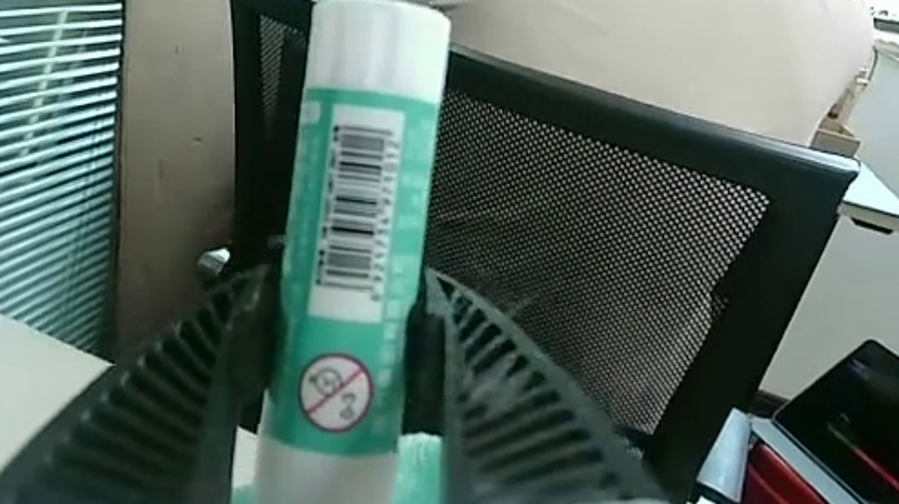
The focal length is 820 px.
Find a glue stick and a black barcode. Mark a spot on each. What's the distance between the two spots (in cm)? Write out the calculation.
Glue stick: pixel (332, 426), depth ≈ 12.6 cm
Black barcode: pixel (363, 171), depth ≈ 12.6 cm
Gap across the image ≈ 3.9 cm
Depth gap = 12.6 - 12.6 = 0.0 cm
Total distance = sqrt(gap across the image^2 + depth gap^2) = sqrt(3.9^2 + 0.0^2) = 3.9 cm
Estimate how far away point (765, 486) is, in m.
1.044
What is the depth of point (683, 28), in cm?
61.7
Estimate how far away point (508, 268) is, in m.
0.569
